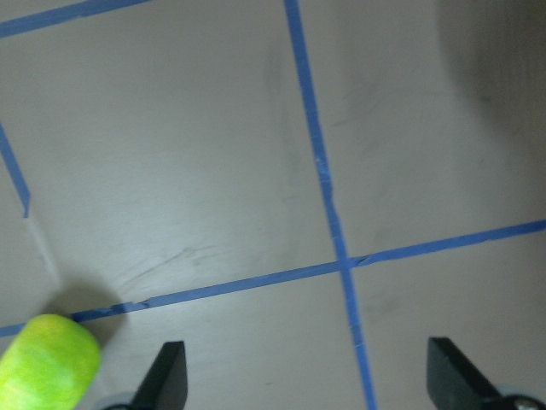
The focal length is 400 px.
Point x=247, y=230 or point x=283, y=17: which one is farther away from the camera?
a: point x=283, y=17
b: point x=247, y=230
b: point x=247, y=230
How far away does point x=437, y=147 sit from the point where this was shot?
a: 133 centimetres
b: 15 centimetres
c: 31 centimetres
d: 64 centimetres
c: 31 centimetres
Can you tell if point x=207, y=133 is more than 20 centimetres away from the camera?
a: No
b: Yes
b: Yes
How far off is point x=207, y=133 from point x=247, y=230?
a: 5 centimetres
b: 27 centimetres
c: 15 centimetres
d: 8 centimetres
d: 8 centimetres
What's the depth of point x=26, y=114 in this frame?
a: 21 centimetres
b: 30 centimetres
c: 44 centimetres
b: 30 centimetres
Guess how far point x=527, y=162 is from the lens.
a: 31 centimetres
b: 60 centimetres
a: 31 centimetres
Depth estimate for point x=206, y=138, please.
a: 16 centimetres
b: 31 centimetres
b: 31 centimetres
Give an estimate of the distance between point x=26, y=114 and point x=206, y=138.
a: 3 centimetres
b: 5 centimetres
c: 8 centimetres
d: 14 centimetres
d: 14 centimetres
